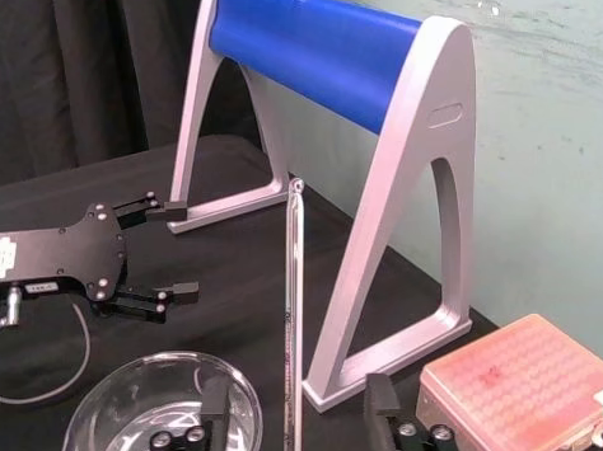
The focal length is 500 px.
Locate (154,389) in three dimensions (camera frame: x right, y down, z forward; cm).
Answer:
(-8.4, 9.4, 28.3)

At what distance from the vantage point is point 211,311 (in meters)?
0.47

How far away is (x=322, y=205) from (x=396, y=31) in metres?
0.35

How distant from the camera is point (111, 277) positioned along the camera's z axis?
34.5 centimetres

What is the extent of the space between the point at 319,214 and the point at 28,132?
78.2 cm

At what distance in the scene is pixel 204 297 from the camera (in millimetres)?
488

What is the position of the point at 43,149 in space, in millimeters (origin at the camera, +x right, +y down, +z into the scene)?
(-567, -168, 1062)

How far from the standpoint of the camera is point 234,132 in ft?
3.97

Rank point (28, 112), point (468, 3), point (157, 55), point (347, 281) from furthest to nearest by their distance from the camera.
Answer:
point (28, 112), point (157, 55), point (468, 3), point (347, 281)

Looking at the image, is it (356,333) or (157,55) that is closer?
(356,333)

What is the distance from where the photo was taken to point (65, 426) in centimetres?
36.5

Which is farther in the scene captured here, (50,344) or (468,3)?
(468,3)

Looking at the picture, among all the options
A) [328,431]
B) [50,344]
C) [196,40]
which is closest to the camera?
[328,431]

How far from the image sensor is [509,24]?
65.1cm

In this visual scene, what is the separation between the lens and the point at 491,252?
0.80 meters

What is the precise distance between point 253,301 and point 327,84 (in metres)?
0.23

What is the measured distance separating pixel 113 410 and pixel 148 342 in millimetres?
176

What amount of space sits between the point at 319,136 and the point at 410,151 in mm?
848

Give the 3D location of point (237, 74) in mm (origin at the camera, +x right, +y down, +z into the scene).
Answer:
(-148, -347, 1137)

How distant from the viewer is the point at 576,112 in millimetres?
613

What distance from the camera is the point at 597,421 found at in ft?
1.10

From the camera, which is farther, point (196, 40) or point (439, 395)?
point (196, 40)

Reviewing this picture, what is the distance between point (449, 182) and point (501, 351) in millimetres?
130
